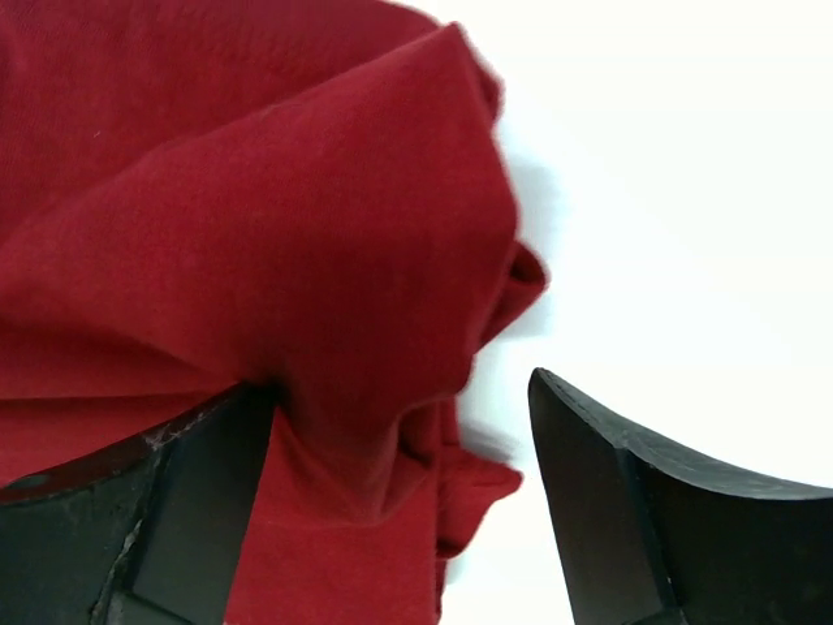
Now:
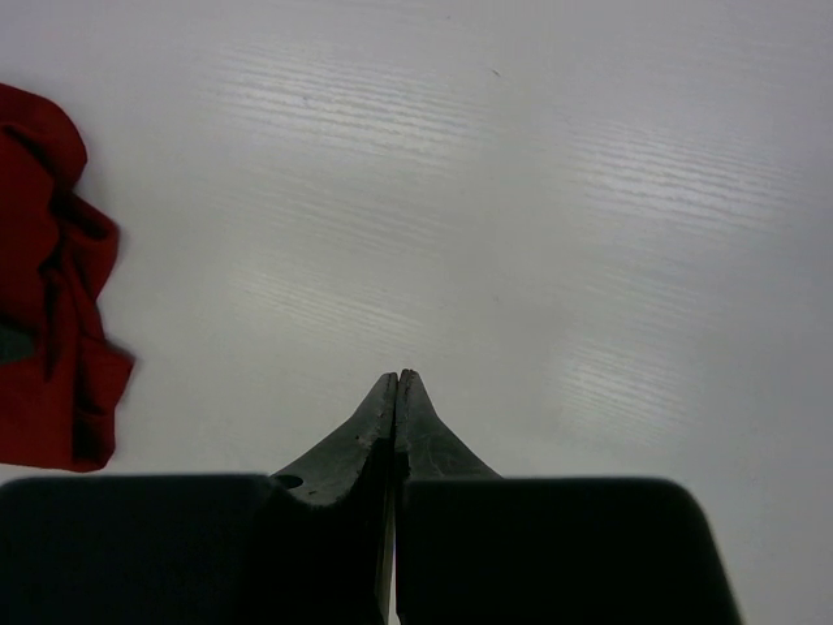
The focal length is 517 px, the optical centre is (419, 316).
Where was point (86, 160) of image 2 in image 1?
out of view
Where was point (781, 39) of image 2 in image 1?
out of view
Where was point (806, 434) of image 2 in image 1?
out of view
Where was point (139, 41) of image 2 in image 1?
out of view
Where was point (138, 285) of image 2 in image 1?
out of view
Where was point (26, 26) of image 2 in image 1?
out of view
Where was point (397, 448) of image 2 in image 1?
on the gripper
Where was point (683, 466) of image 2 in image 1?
hidden
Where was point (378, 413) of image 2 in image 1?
on the gripper
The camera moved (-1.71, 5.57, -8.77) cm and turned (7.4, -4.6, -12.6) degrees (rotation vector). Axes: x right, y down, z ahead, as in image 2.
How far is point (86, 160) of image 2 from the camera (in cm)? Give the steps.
Match in image 1: out of view, so can't triangulate
Depth ≈ 29.3 cm
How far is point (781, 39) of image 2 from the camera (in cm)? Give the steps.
Match in image 1: out of view, so can't triangulate
Depth ≈ 20.7 cm
